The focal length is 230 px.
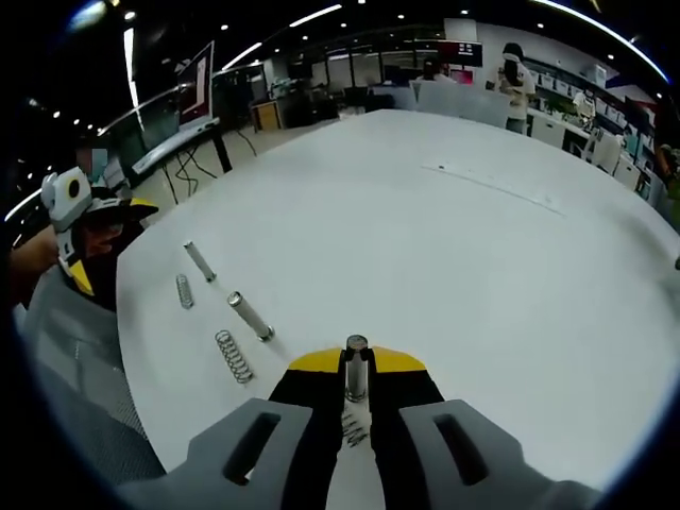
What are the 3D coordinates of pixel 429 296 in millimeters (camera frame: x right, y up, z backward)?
(73, -41, -191)

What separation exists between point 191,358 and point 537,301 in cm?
34.6

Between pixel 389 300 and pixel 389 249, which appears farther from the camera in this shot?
pixel 389 249

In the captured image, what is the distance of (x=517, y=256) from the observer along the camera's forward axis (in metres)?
0.207

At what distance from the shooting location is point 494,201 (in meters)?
0.292

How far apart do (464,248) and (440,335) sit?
112 mm

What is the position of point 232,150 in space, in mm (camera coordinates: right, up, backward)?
(-2190, 1911, -3535)

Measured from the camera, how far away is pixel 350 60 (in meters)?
3.692

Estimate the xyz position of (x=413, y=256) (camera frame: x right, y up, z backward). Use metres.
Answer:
(0.069, -0.005, -0.229)

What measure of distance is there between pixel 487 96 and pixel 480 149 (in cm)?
54.8

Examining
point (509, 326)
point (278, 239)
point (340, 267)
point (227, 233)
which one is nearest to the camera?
point (509, 326)

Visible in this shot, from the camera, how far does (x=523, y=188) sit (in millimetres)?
312

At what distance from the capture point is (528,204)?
0.278 meters

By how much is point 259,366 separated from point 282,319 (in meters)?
0.049

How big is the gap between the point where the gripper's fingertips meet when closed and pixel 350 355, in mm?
13

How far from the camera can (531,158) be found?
434mm

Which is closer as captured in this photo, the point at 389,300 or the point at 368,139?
the point at 389,300

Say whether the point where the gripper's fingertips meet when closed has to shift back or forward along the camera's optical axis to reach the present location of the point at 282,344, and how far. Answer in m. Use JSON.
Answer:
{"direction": "forward", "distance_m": 0.048}

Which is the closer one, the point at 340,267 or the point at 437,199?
the point at 340,267

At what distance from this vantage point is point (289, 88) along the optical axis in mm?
4079

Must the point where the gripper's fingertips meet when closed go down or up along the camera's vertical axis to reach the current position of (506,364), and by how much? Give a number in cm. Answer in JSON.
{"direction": "down", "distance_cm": 2.9}

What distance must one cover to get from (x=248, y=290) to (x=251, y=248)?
7.2 centimetres

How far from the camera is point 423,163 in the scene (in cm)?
40.6

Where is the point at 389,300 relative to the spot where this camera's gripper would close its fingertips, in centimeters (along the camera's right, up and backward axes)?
(3.2, 1.9, -6.9)

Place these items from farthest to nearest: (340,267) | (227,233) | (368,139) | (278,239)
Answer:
1. (368,139)
2. (227,233)
3. (278,239)
4. (340,267)

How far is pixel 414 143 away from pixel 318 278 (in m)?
0.453

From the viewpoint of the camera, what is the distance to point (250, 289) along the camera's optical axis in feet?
0.731
